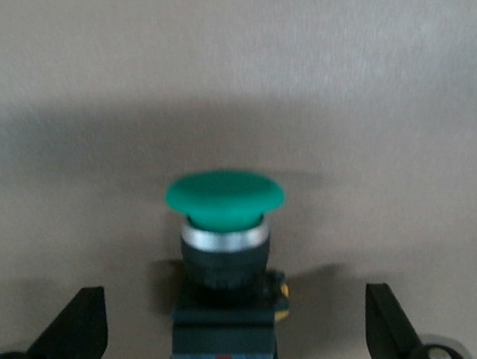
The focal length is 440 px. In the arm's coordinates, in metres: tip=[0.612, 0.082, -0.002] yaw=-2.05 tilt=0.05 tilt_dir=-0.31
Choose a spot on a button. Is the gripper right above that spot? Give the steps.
Button: pixel (225, 285)
Spot straight below the gripper: (236, 293)
Offset right in the picture ≈ -0.001 m
Offset up in the picture ≈ 0.013 m
Picture right, in the arm's axes = (cos(yaw), sin(yaw)) = (cos(-2.05), sin(-2.05)) = (-0.461, -0.887)
Picture up, in the arm's axes = (-sin(yaw), cos(yaw)) = (0.887, -0.461)
Move = offset right · picture right + offset up · picture up = -0.001 · (-0.461, -0.887) + 0.013 · (0.887, -0.461) = (0.012, -0.005) m
Target = tip + move = (0.612, 0.082) + (0.012, -0.005) = (0.624, 0.077) m
Distance to move = √(0.012² + (-0.005)²) = 0.013 m
Lined up (within 0.02 m)? 0.013 < 0.02, so yes
